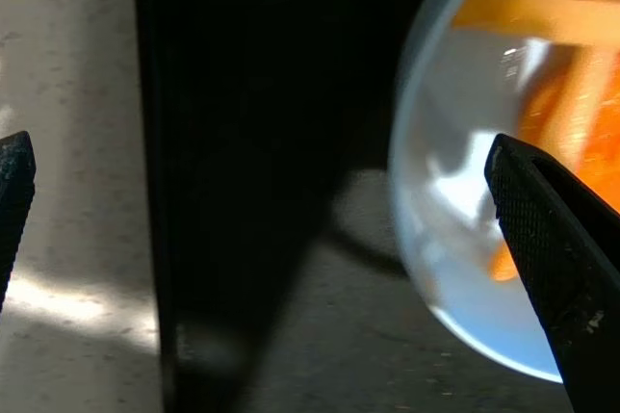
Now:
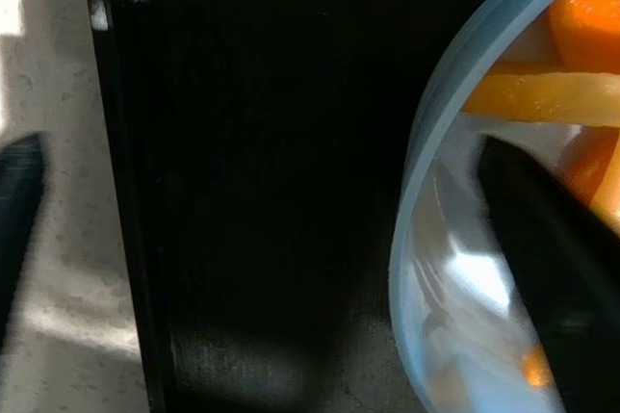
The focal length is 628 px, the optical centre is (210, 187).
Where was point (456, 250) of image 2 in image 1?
[437, 172]
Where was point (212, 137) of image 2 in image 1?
[224, 59]
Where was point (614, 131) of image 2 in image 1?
[571, 52]
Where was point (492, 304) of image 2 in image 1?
[464, 217]
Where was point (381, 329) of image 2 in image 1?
[364, 244]
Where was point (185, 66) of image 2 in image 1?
out of view
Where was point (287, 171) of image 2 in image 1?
[289, 93]
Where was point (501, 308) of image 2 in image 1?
[469, 220]
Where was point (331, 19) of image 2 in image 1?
out of view
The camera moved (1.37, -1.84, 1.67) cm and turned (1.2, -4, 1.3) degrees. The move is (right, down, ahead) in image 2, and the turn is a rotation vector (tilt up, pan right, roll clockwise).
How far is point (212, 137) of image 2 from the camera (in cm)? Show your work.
Same point in image 1: (224, 59)
Lens distortion: small
Corrected for the turn = (224, 59) rotated by (-1.2, 4, -1.3) degrees = (265, 71)
Shift in y = 71 − 137 = -66 px
Pixels from centre = 71 − 187 = -116 px
Depth = (focal length × move down − pixels from centre × move ahead) / shift = (628 × (-1.84) − (-116) × 1.67) / (-66) = (-1155.52 − (-193.72)) / (-66) = -961.8 / (-66) = 14.6 cm
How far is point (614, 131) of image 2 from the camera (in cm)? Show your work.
Same point in image 1: (571, 52)
Lens distortion: small
Corrected for the turn = (571, 52) rotated by (-1.2, 4, -1.3) degrees = (627, 51)
Shift in y = 51 − 131 = -80 px
Pixels from centre = 51 − 187 = -136 px
Depth = (focal length × move down − pixels from centre × move ahead) / shift = (628 × (-1.84) − (-136) × 1.67) / (-80) = (-1155.52 − (-227.12)) / (-80) = -928.4 / (-80) = 11.6 cm
